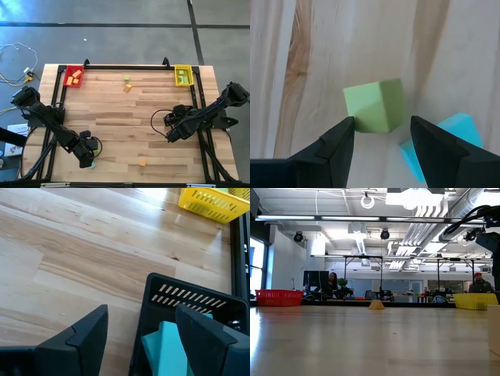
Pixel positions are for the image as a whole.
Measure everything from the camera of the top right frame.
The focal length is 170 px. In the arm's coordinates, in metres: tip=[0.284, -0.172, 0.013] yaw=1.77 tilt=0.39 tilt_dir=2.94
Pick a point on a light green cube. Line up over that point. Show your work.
Light green cube: pixel (376, 104)
Spot straight below the gripper: (385, 125)
Offset right in the picture ≈ -0.006 m
Offset up in the picture ≈ 0.014 m
Picture right, in the arm's axes = (cos(yaw), sin(yaw)) = (cos(1.77), sin(1.77)) = (-0.198, 0.980)
Picture up, in the arm's axes = (-sin(yaw), cos(yaw)) = (-0.980, -0.198)
Move = offset right × picture right + offset up × picture up = -0.006 × (-0.198, 0.980) + 0.014 × (-0.980, -0.198) = (-0.013, -0.009) m
Goal = tip + move = (0.284, -0.172) + (-0.013, -0.009) = (0.271, -0.181) m
Distance to move = √((-0.013)² + (-0.009)²) = 0.016 m
Lined up already (within 0.02 m)? 0.016 < 0.02, so yes
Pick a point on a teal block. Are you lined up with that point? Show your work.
Teal block: pixel (463, 129)
Spot straight below the gripper: (385, 125)
Offset right in the picture ≈ 0.067 m
Offset up in the picture ≈ -0.008 m
Picture right, in the arm's axes = (cos(yaw), sin(yaw)) = (cos(1.77), sin(1.77)) = (-0.198, 0.980)
Picture up, in the arm's axes = (-sin(yaw), cos(yaw)) = (-0.980, -0.198)
Move = offset right × picture right + offset up × picture up = 0.067 × (-0.198, 0.980) + (-0.008) × (-0.980, -0.198) = (-0.005, 0.067) m
Goal = tip + move = (0.284, -0.172) + (-0.005, 0.067) = (0.279, -0.105) m
Distance to move = √((-0.005)² + 0.067²) = 0.067 m
Lined up (within 0.02 m)? 0.067 ≥ 0.02, so no
